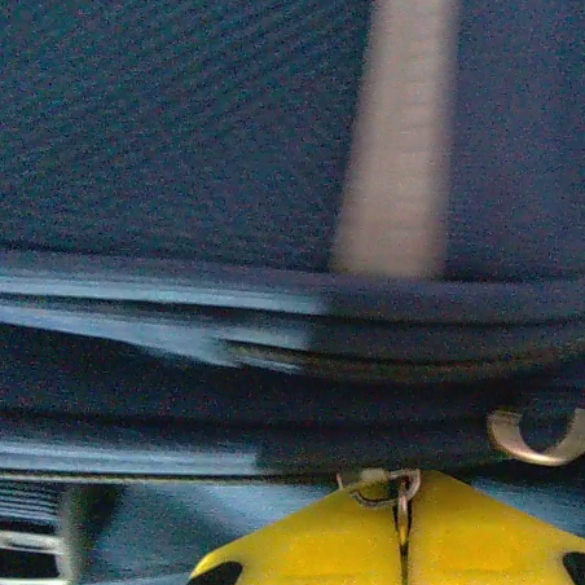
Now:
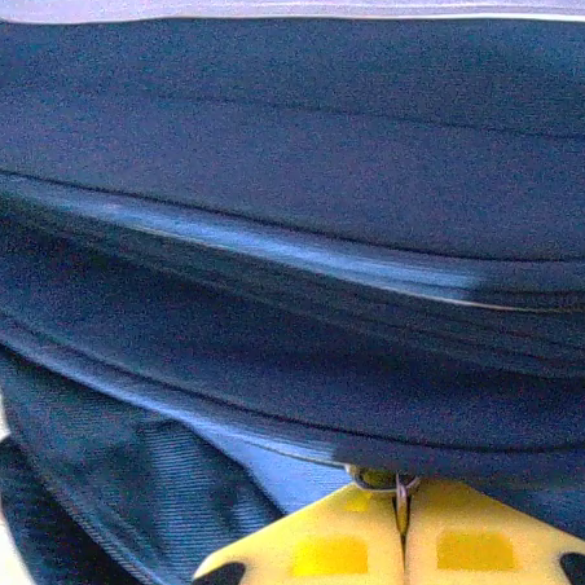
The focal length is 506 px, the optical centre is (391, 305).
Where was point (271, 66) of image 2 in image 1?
out of view
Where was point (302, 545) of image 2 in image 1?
on the gripper
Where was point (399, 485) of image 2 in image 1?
on the gripper
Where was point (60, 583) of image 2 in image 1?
out of view
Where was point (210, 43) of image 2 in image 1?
out of view
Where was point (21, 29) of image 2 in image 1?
out of view
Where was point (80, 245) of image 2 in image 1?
out of view
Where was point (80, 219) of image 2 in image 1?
out of view
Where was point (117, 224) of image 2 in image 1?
out of view
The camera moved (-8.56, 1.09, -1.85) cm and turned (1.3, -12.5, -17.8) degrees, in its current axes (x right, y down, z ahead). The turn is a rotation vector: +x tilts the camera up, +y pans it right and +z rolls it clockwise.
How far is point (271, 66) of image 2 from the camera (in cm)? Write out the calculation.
In image 1: out of view, so can't triangulate
Depth ≈ 13.4 cm
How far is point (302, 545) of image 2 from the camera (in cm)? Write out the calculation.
In image 1: it moves with the camera, so can't triangulate
Depth ≈ 7.0 cm
